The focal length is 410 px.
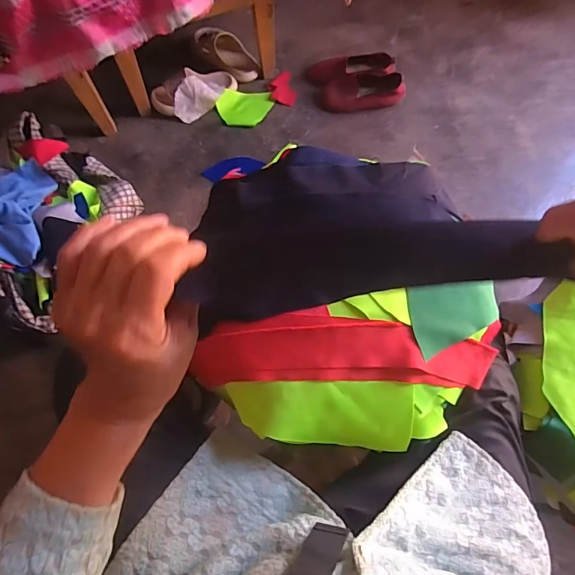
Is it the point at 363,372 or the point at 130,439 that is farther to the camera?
the point at 363,372

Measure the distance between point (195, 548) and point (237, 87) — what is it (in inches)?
42.02

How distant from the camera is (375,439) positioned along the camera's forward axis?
1.440ft

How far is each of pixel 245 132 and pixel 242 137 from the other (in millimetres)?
19

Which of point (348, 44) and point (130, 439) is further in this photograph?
point (348, 44)

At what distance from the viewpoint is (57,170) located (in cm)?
91.1

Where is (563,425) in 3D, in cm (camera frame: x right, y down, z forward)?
(36.8, 18.4, 54.8)

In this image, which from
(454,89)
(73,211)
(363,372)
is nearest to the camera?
(363,372)

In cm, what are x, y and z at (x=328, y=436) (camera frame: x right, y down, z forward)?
(4.3, 15.4, 42.5)

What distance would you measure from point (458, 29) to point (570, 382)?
1.106 metres

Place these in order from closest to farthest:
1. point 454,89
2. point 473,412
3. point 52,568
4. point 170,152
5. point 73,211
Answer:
point 52,568 < point 473,412 < point 73,211 < point 170,152 < point 454,89

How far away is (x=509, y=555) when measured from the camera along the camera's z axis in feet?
1.358

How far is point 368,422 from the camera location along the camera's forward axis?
0.425 m

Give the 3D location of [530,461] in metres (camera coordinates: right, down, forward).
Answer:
(0.359, 0.257, 0.608)

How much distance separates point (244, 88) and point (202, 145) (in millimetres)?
211

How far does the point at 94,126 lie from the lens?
1.038m

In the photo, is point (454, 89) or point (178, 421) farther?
point (454, 89)

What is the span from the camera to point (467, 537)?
410 mm

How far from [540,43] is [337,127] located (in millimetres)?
724

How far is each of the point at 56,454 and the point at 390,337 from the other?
0.980ft

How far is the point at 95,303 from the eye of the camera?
0.221 meters

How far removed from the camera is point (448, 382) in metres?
0.437

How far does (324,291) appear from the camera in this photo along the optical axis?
42.8 cm
